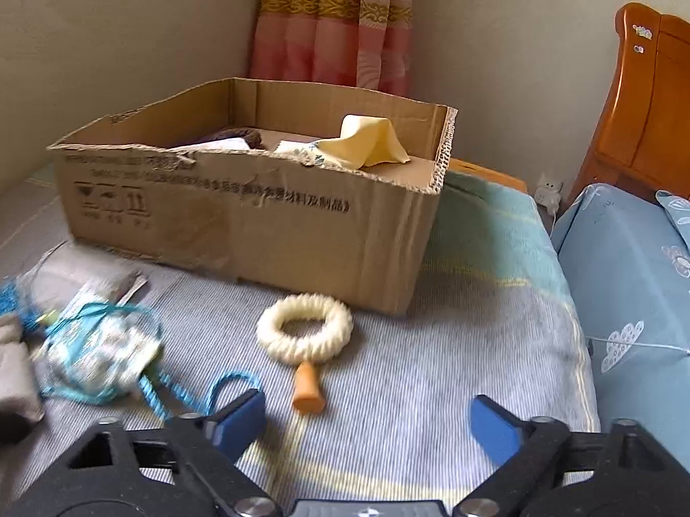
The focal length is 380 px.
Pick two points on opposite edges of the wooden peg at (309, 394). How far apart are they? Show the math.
Actual size ≈ 2.4 cm
Endpoints: (309, 361), (309, 413)
Size in pixels = 413 - 361 = 52 px
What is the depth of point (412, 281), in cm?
18.7
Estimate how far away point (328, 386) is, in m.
0.175
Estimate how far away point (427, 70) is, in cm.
99.9
